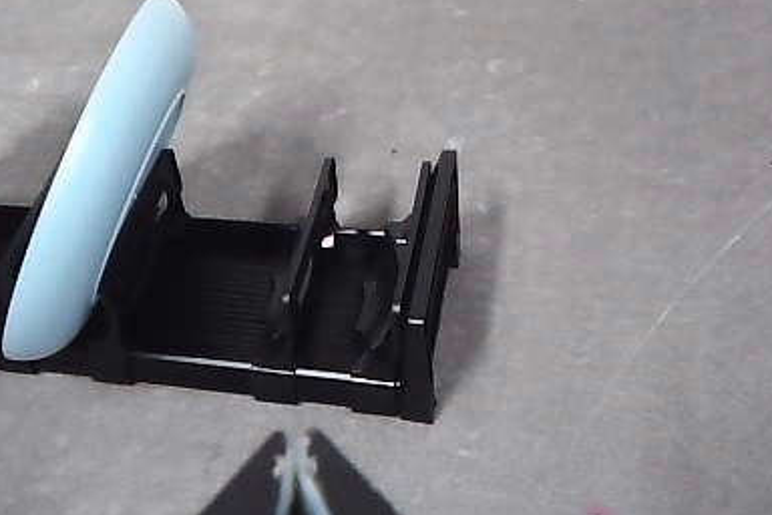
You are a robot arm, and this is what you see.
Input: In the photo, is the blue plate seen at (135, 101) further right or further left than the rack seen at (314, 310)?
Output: left
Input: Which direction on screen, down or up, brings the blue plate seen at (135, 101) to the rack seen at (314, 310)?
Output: down
